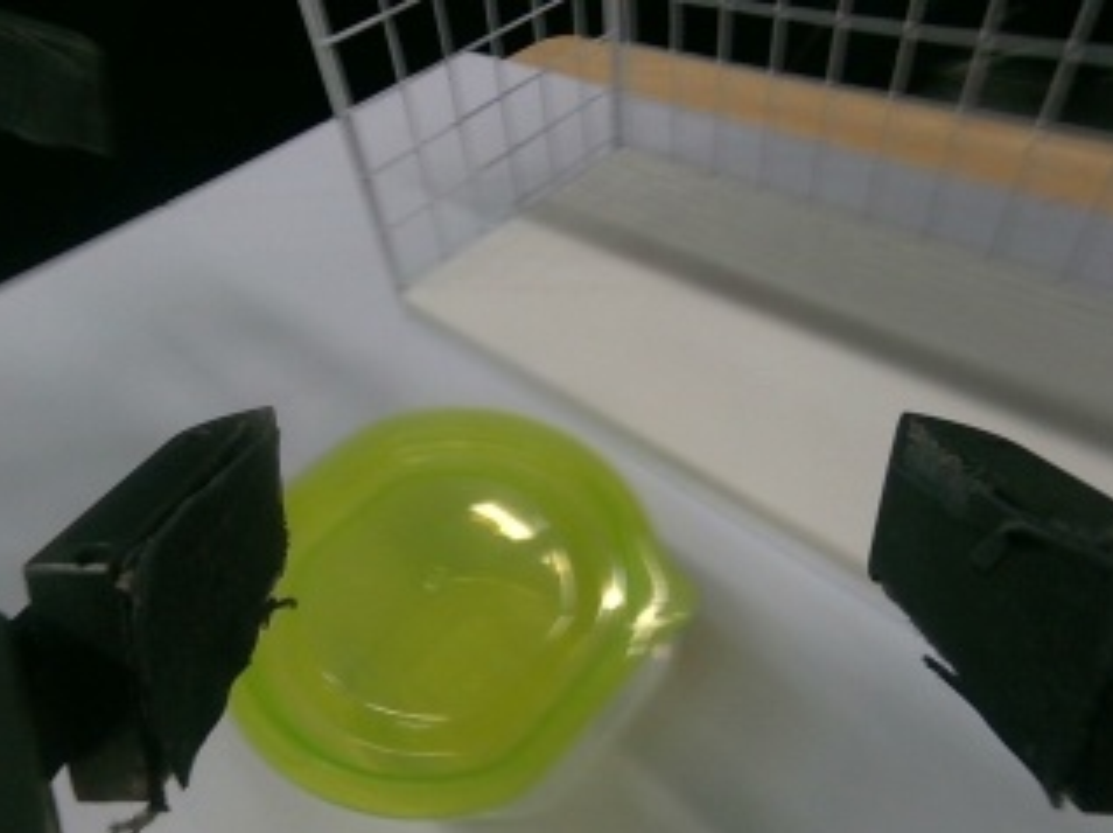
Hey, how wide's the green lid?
approximately 10.0 cm

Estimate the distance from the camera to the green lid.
approximately 18.3 cm

